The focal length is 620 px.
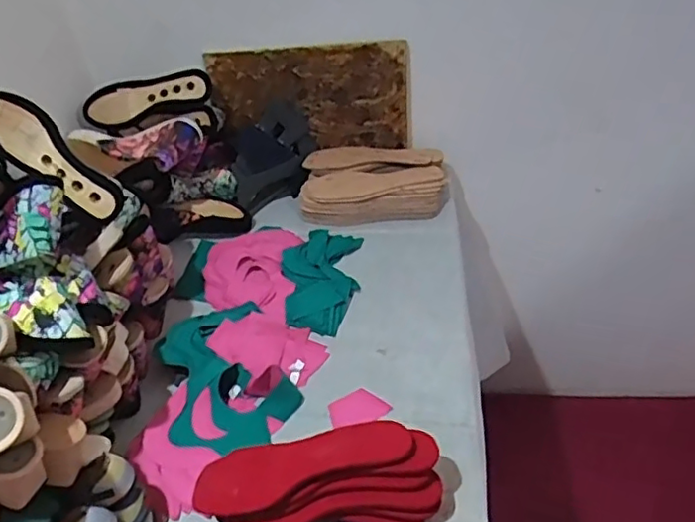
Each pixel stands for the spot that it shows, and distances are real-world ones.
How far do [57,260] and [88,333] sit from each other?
0.115 meters

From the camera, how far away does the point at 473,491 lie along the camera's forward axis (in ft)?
2.317

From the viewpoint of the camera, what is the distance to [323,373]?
34.07 inches

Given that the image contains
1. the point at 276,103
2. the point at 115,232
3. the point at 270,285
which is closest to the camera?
the point at 115,232

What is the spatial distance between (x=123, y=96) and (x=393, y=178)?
1.634 ft

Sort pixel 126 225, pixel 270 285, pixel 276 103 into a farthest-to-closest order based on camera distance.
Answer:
pixel 276 103 → pixel 270 285 → pixel 126 225

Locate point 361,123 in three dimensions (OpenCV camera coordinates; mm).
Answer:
(26, -258, 1160)

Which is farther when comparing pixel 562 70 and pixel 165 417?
pixel 165 417

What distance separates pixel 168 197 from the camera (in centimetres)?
105.4

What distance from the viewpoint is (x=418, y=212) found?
3.541 feet

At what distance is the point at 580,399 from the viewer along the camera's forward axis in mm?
1631

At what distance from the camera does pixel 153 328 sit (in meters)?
0.916

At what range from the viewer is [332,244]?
41.96 inches

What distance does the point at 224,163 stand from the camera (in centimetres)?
115.6

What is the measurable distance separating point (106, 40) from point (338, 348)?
72.3 centimetres

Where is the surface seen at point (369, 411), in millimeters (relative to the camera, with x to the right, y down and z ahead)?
(28, 197, 812)

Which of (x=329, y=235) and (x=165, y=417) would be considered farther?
(x=329, y=235)

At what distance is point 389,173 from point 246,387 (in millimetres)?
500

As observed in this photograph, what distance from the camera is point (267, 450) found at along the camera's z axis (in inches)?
28.07

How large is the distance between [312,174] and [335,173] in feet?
0.170

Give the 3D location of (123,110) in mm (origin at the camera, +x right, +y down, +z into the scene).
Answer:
(-398, -267, 1075)

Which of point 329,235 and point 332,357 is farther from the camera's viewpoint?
point 329,235

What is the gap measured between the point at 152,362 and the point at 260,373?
0.181 metres
